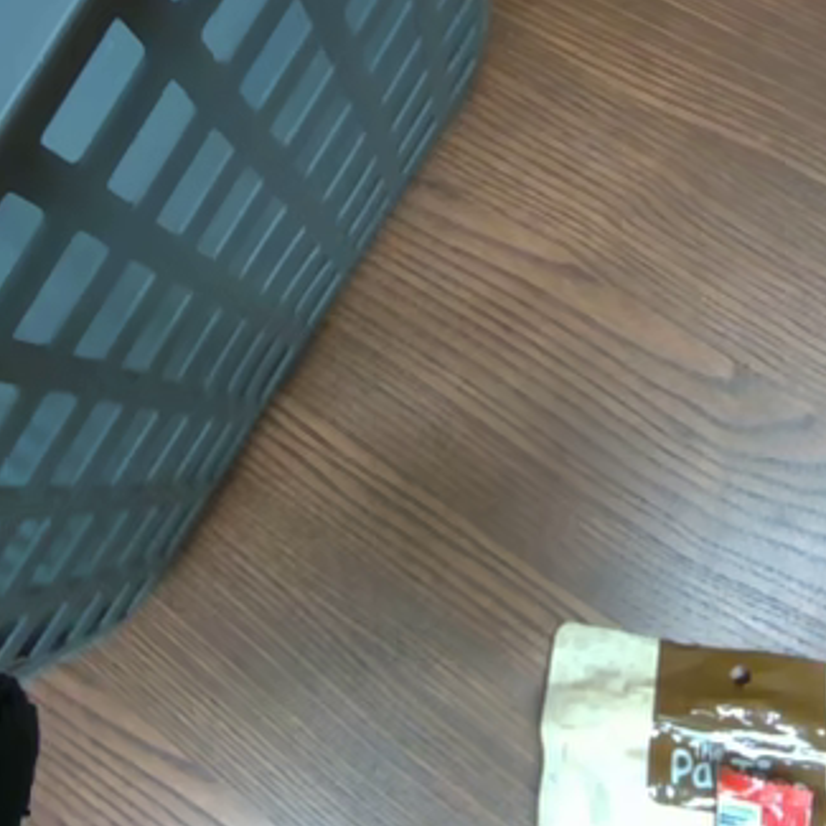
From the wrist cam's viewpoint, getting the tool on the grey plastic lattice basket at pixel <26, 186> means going up.
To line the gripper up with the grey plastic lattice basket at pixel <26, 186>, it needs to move 0.08 meters to the left.
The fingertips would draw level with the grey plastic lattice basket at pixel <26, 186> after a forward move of 0.08 meters.
